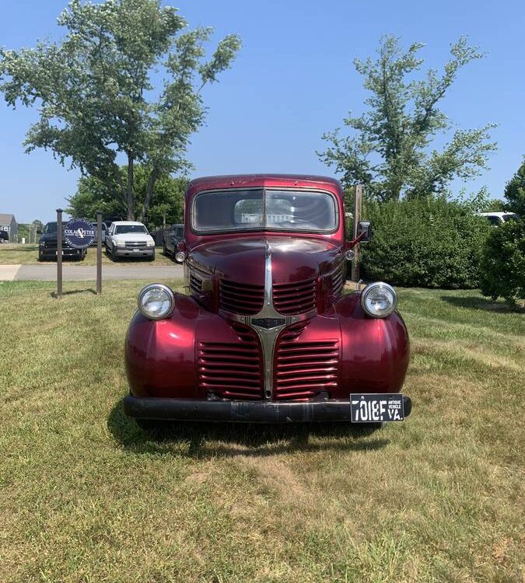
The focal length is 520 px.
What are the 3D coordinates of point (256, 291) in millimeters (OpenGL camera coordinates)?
(-41, 3, -3377)

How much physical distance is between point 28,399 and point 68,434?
102 cm

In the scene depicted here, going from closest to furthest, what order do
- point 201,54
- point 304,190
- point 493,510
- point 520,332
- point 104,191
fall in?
point 493,510 < point 304,190 < point 520,332 < point 201,54 < point 104,191

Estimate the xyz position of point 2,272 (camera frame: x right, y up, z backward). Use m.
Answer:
(-8.65, 0.63, -17.22)

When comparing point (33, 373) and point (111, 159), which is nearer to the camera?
point (33, 373)

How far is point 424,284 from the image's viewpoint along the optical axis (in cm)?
1338

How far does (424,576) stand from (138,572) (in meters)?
1.26

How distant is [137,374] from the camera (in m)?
3.39

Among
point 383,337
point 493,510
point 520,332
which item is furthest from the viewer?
point 520,332

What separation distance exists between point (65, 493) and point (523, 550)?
242 centimetres

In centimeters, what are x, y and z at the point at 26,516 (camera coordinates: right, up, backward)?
(-125, -119, -272)

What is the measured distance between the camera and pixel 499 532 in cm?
259

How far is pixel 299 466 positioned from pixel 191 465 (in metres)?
0.69

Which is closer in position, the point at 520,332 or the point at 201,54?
the point at 520,332

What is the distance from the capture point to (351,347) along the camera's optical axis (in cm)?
338

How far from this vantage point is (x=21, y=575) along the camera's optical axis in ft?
7.47

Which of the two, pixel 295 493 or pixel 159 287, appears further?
pixel 159 287

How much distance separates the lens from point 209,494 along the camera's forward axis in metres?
2.96

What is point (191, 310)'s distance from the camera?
3.61 m

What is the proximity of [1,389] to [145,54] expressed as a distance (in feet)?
83.7

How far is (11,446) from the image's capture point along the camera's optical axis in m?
3.60

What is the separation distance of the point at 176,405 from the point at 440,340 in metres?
4.59

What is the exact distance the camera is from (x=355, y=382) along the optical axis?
338 centimetres
